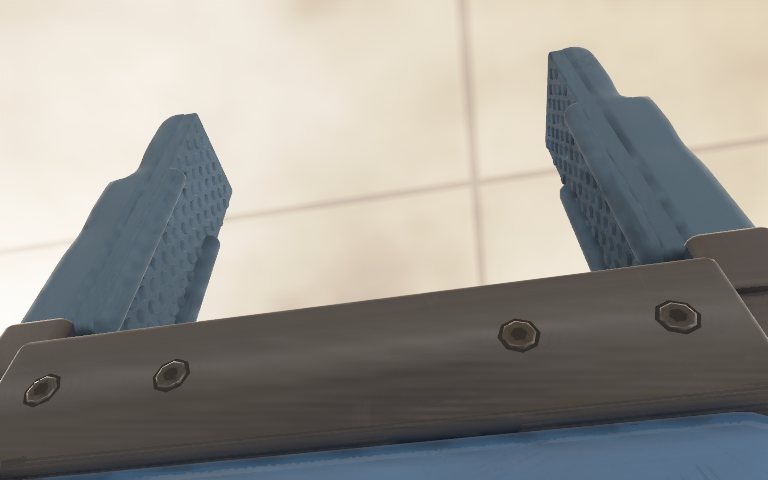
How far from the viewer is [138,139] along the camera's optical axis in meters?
0.233

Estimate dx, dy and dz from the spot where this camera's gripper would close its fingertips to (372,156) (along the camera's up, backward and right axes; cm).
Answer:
(0.6, -9.0, -0.3)

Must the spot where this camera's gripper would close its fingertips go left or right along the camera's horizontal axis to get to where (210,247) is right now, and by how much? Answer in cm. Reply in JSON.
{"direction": "left", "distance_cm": 4.3}

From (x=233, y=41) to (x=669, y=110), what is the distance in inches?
7.21

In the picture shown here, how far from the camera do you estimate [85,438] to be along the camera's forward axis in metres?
0.062

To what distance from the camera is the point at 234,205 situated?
0.258m

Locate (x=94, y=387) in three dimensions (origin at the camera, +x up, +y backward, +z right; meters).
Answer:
(-0.019, -0.067, -0.037)

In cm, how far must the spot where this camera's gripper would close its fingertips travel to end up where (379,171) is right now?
9.6

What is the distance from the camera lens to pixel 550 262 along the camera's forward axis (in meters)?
0.288

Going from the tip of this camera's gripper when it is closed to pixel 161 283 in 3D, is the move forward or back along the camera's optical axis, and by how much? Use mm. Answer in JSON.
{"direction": "back", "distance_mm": 34}

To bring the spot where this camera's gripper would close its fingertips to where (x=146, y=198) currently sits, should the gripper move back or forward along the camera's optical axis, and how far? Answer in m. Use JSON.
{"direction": "back", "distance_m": 0.033}

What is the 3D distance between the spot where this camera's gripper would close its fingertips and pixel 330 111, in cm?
8.1

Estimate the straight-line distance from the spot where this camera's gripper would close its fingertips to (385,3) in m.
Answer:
0.072

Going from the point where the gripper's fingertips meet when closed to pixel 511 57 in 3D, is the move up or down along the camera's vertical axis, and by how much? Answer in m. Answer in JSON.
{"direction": "up", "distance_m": 0.041}

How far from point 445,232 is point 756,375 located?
0.720 ft

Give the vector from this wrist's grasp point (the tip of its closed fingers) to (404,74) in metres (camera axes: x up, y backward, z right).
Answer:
(0.035, -0.064, 0.011)

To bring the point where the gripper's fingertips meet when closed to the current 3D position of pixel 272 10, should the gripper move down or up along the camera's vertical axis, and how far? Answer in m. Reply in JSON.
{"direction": "up", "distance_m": 0.053}

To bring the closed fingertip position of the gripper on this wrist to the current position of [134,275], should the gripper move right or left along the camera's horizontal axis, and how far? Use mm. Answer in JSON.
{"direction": "left", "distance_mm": 46}

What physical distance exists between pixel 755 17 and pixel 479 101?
0.106 meters

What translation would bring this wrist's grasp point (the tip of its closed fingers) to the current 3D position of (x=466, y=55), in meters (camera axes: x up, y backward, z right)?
(0.041, -0.059, 0.035)
